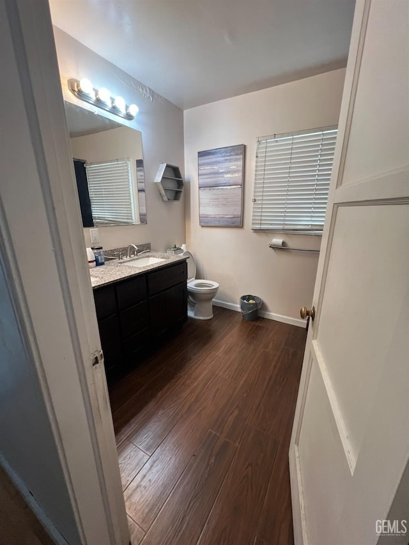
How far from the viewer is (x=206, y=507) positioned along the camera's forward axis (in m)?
1.01

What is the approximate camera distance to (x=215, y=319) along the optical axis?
2717mm

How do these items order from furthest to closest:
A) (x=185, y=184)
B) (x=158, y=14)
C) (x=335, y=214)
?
(x=185, y=184), (x=158, y=14), (x=335, y=214)

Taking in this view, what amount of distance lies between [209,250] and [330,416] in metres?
2.44

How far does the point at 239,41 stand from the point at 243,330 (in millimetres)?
2562

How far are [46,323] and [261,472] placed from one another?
1.33 meters

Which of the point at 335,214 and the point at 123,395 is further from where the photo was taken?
the point at 123,395

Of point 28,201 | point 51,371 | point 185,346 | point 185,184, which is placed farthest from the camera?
point 185,184

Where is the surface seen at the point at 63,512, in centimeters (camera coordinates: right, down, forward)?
(-51, 86, 77)

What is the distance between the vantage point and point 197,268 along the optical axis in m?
3.09

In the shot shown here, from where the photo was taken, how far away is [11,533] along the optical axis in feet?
3.05

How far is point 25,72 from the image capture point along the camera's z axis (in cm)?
40

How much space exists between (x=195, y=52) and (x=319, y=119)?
4.08 feet

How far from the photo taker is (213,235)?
2852 millimetres

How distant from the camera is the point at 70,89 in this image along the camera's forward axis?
158 centimetres

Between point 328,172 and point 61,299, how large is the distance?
95.6 inches

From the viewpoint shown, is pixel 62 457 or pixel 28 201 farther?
pixel 62 457

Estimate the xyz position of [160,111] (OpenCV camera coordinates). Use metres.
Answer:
(-0.48, -1.76, 2.33)

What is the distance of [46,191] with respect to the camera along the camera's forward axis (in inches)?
18.0

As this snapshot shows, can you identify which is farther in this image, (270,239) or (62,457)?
(270,239)

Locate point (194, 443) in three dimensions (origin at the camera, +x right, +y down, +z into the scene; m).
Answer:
(-0.06, 1.02, 1.28)

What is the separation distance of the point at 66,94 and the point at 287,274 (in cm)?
256

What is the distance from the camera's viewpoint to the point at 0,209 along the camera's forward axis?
41 centimetres
